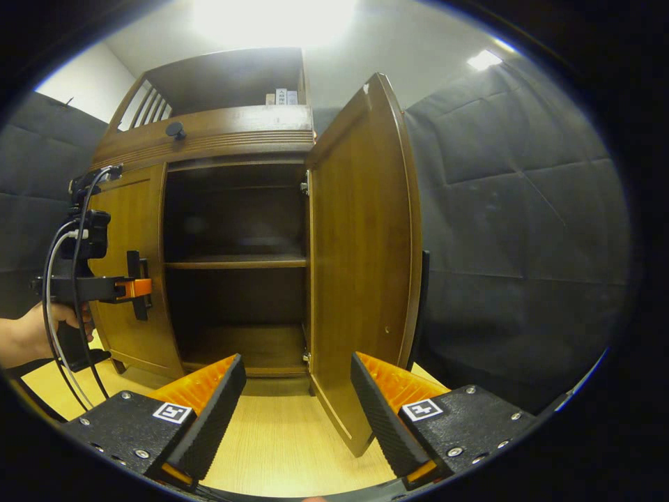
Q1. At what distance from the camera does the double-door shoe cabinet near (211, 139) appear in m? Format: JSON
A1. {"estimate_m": 0.338}

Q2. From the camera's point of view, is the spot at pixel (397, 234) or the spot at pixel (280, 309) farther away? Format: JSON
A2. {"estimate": "spot at pixel (280, 309)"}

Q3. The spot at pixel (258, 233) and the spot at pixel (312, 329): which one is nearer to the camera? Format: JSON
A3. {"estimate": "spot at pixel (312, 329)"}

